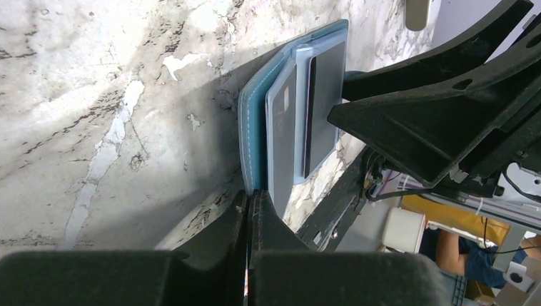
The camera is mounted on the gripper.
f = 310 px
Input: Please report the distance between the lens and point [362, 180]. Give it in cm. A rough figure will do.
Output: Roughly 42 centimeters from the viewpoint.
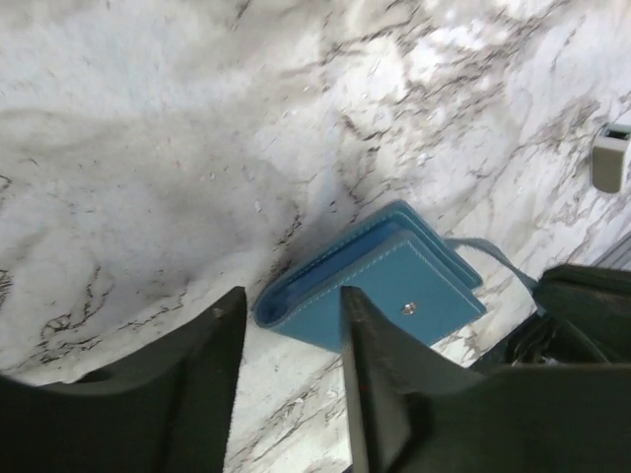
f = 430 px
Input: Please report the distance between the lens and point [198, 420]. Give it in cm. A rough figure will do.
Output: Roughly 8 centimeters from the viewpoint.
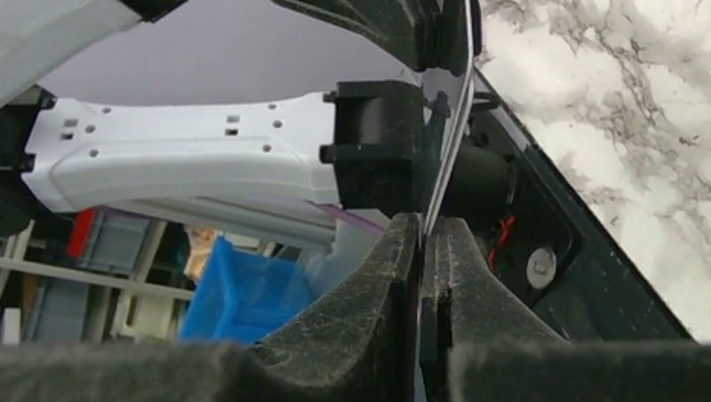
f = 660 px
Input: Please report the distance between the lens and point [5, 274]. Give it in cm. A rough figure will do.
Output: Roughly 255 centimeters from the viewpoint.
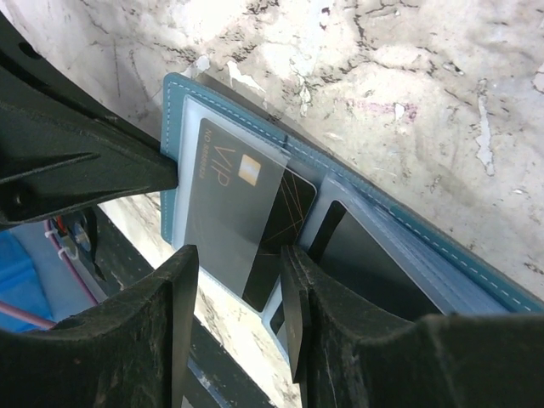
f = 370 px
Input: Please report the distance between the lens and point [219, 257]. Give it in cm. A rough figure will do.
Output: Roughly 18 centimeters from the viewpoint.
